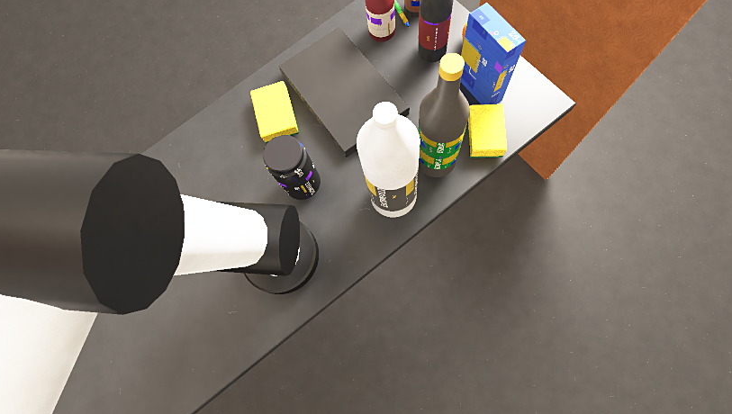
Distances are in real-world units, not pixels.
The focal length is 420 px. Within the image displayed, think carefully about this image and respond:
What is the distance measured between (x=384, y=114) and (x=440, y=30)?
1.248ft

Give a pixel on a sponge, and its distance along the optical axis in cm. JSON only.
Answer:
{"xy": [274, 112], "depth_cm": 84.3}

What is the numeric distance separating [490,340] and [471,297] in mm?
170

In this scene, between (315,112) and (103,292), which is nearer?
(103,292)

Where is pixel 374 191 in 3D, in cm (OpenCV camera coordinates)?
(1.3, -2.6, 67.5)

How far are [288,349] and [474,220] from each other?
904 millimetres

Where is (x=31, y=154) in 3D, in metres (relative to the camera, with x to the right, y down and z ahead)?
(-0.222, -0.035, 0.273)

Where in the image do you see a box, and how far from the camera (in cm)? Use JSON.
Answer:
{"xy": [489, 55], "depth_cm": 71.1}

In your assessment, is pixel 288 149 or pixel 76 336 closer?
pixel 76 336

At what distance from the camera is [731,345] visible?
58.63 inches

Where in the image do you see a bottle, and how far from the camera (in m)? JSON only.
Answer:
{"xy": [390, 160], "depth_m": 0.554}

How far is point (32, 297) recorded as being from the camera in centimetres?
25.1

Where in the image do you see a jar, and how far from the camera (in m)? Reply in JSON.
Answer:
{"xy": [292, 166], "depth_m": 0.679}

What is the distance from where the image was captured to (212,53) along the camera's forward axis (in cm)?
208.5

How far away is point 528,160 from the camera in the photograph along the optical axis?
5.715 feet

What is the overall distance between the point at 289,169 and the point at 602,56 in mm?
905

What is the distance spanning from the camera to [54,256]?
234 mm

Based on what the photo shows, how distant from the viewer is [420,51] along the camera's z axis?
34.13 inches

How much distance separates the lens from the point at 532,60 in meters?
1.319

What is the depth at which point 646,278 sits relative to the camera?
158.1cm

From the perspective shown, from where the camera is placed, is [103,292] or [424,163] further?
[424,163]
